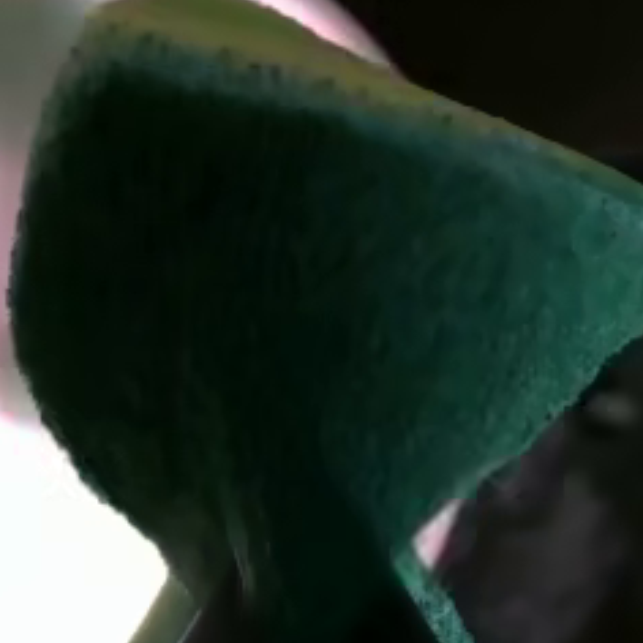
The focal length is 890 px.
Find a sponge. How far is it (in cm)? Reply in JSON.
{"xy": [336, 276], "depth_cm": 8.8}
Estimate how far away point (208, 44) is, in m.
0.089
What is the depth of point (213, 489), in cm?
9.3
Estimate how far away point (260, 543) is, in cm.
9.0
